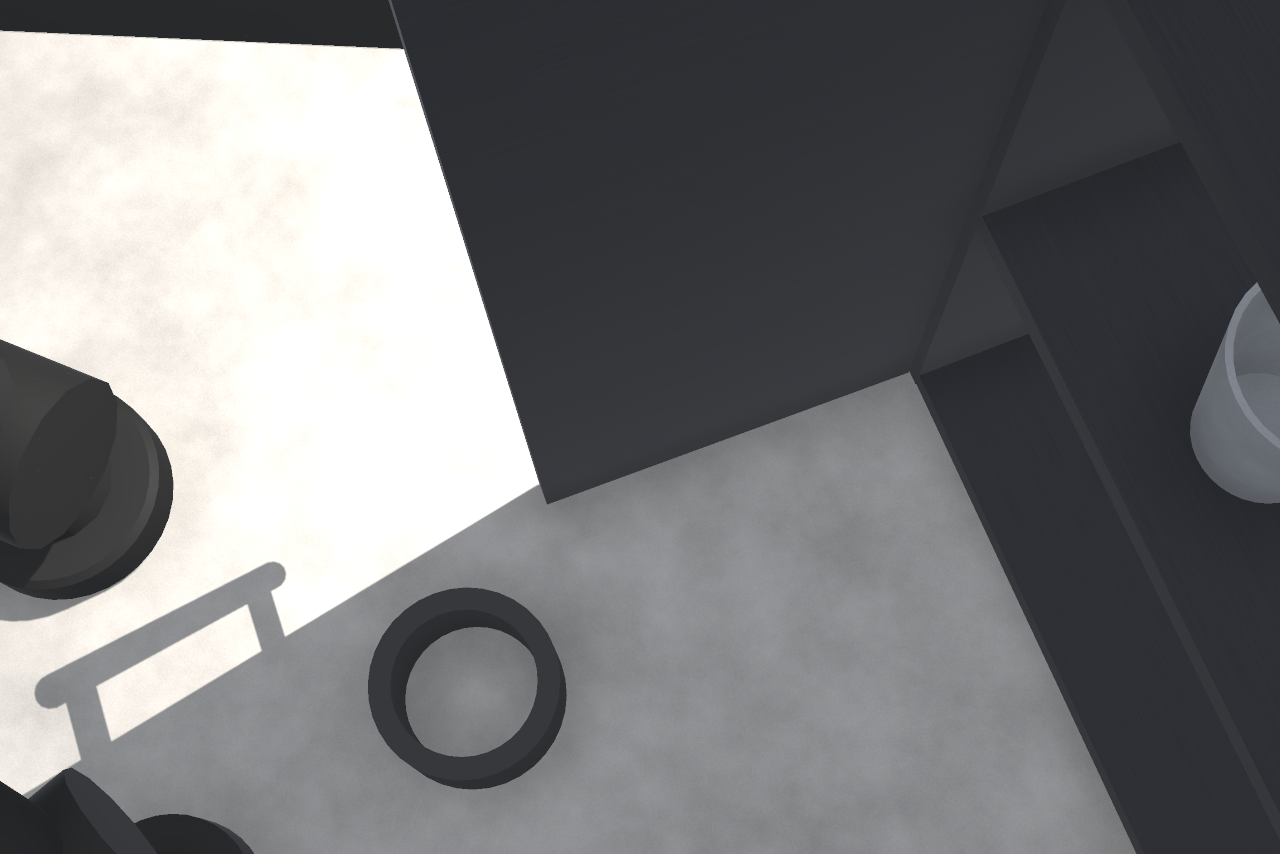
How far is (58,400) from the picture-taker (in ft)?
2.587

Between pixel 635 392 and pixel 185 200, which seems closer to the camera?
pixel 635 392

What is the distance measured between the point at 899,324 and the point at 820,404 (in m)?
0.099

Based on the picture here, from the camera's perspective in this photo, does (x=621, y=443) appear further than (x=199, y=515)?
No

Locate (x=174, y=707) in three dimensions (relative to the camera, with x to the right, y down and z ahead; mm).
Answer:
(-253, 152, 913)

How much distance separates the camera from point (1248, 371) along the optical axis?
71.1 cm

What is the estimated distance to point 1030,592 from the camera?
90.5 centimetres

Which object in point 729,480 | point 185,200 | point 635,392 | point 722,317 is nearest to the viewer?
point 722,317

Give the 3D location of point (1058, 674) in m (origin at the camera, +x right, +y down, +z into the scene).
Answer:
(0.223, 0.132, 0.894)

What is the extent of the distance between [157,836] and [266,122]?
42.6 centimetres

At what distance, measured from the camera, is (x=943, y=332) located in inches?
34.83

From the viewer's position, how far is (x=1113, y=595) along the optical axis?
2.964ft

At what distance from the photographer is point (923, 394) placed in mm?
950

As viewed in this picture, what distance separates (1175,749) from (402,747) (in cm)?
40.2

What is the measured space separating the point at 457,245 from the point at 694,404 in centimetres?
20.8

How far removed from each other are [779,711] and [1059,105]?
38.2 cm

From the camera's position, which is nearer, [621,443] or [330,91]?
[621,443]

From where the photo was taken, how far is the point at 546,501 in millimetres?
932

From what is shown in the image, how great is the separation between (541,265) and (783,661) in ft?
1.153

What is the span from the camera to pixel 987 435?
3.060 ft

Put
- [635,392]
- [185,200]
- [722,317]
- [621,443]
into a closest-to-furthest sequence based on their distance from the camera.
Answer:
[722,317] → [635,392] → [621,443] → [185,200]

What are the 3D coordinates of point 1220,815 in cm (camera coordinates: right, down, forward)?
(30.0, 20.1, 86.7)

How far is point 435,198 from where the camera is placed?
3.284 feet
